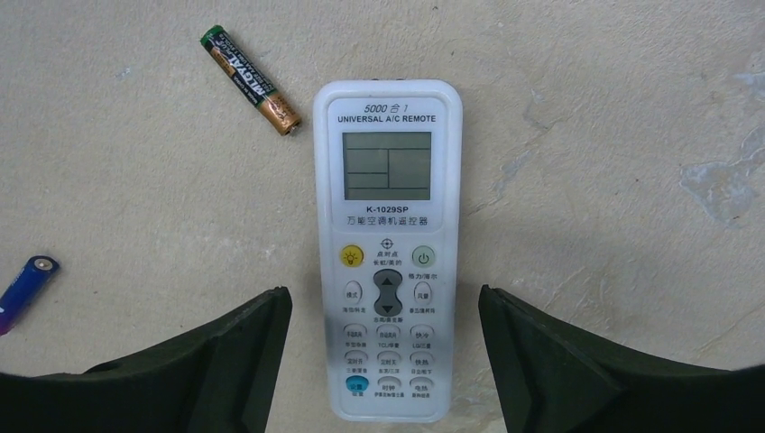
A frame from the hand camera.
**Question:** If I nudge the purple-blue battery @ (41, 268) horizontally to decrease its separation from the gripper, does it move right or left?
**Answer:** right

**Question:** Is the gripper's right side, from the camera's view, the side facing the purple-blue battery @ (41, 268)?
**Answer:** no

